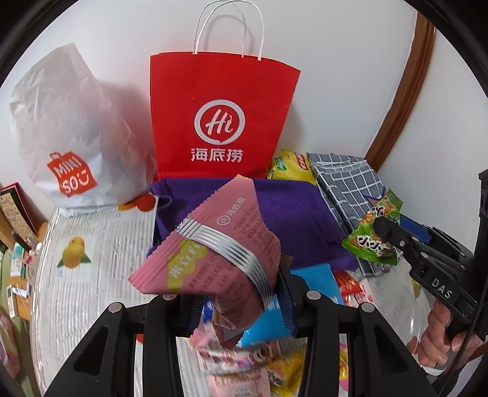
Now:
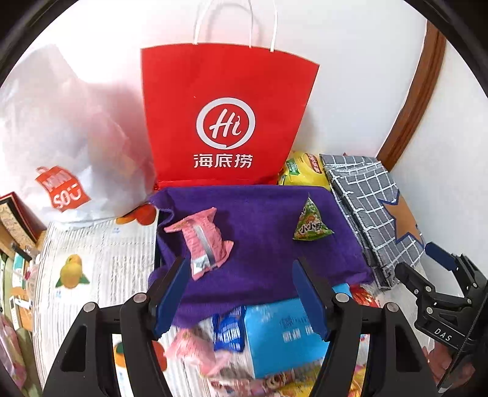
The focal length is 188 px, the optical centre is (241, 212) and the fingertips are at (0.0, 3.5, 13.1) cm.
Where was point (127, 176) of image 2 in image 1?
[131, 166]
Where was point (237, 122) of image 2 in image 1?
[229, 121]
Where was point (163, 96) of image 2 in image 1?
[167, 97]
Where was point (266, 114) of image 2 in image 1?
[254, 114]
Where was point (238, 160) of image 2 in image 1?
[230, 155]
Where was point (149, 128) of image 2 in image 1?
[154, 124]
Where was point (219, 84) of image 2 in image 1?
[215, 87]
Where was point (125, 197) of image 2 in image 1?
[128, 185]
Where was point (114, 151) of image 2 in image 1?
[121, 142]
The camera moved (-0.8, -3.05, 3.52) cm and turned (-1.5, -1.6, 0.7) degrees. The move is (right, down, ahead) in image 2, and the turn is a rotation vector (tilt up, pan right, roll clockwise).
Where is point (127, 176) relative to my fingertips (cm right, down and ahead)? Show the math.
Same point in image 1: (131, 166)
Lens distortion: too large to triangulate
Depth ≈ 25.8 cm
Right of the camera ≈ -18.3 cm
Down from the camera ≈ -5.8 cm
Offset = (right, down, depth) - fingertips = (-18.3, -5.8, 25.8) - (0.0, 3.5, 13.1) = (-18.3, -9.3, 12.7) cm
Between the fingers? no
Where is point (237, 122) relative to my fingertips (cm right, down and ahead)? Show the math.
Same point in image 1: (229, 121)
Lens distortion: small
Corrected for the turn = (229, 121) rotated by (1.5, 1.6, -0.7) degrees = (233, 115)
Disparity in y = 115 - 122 = -7 px, too small to triangulate
Depth ≈ 24.5 cm
Right of the camera ≈ -0.5 cm
Down from the camera ≈ -12.7 cm
Offset = (right, down, depth) - fingertips = (-0.5, -12.7, 24.5) - (0.0, 3.5, 13.1) = (-0.5, -16.2, 11.4) cm
Between the fingers? no
